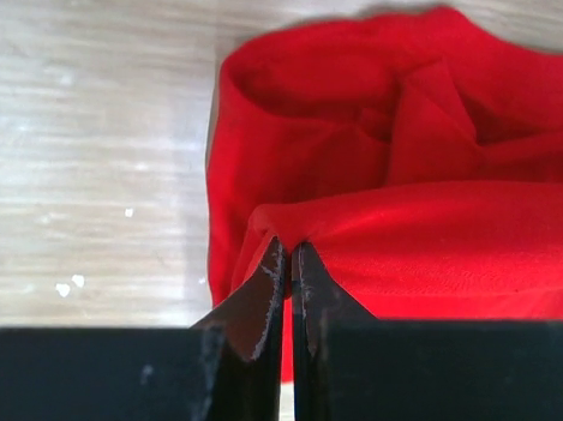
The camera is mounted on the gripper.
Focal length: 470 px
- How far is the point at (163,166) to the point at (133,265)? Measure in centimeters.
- 6.3cm
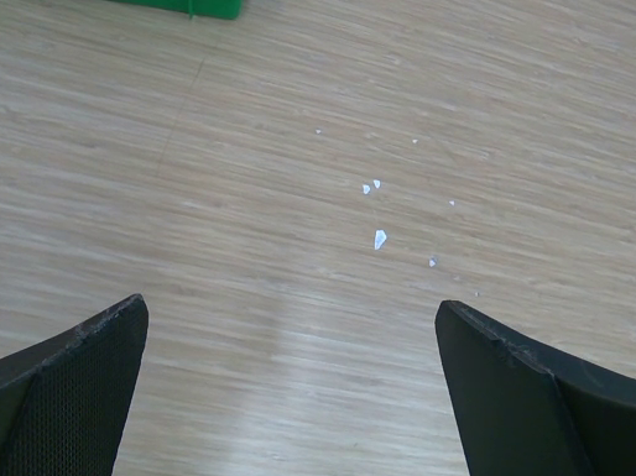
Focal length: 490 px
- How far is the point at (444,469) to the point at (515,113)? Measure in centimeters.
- 30.1cm
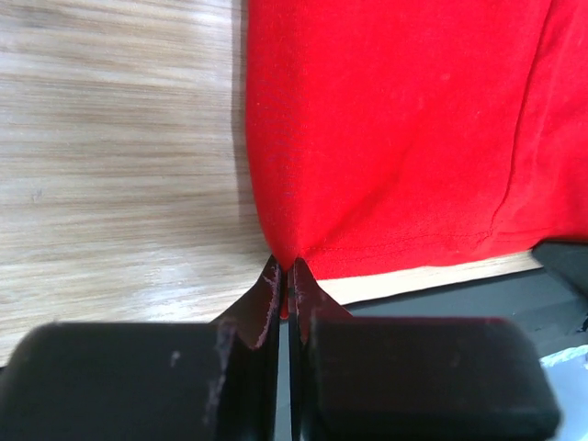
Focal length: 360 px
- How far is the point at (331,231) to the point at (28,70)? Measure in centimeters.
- 10.9cm
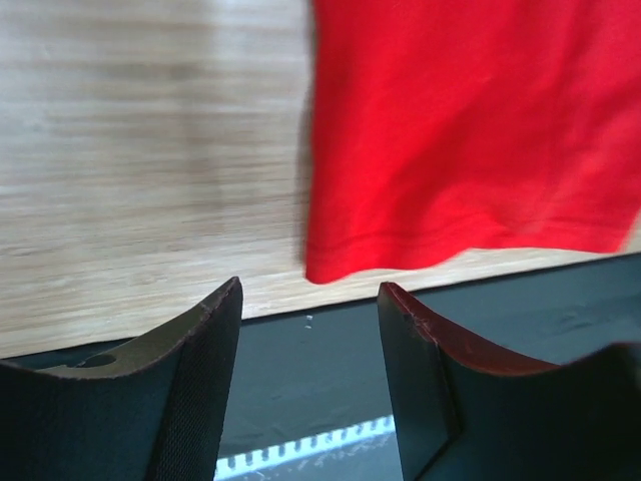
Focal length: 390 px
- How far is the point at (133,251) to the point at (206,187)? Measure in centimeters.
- 4.0cm
